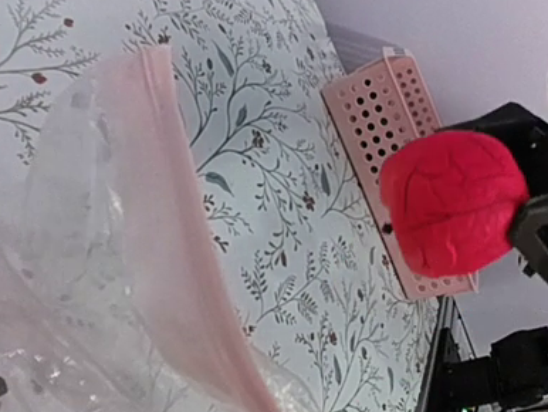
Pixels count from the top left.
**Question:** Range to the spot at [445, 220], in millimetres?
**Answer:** 176 millimetres

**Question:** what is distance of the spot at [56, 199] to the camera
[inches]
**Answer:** 7.8 inches

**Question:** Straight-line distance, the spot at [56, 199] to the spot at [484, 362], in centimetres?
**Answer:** 51.8 centimetres

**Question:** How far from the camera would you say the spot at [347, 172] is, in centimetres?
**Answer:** 50.9 centimetres

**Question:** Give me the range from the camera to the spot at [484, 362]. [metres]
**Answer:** 0.528 metres

